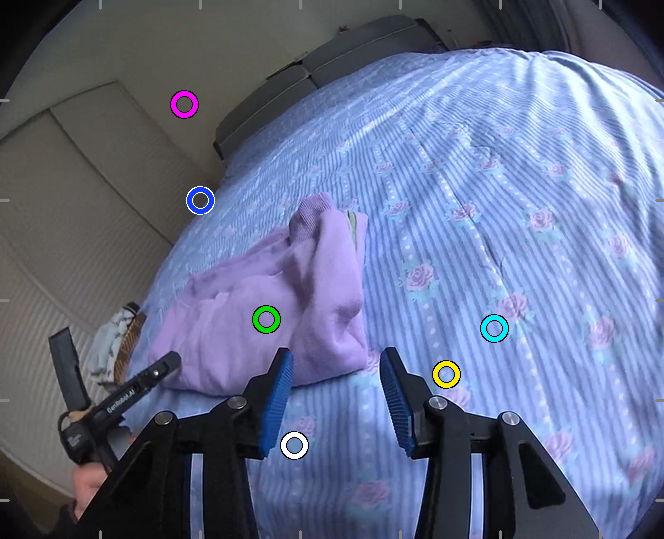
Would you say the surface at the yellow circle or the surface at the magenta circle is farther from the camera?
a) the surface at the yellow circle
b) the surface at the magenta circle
b
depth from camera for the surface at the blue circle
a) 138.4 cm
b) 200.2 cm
b
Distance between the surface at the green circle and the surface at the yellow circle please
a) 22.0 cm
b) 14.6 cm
b
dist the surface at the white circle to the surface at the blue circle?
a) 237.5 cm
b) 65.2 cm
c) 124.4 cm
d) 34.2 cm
a
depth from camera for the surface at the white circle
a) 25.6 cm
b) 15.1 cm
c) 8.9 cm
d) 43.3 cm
b
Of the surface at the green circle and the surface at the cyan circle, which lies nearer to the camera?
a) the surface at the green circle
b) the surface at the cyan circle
b
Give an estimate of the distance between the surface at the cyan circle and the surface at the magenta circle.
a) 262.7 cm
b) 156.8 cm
a
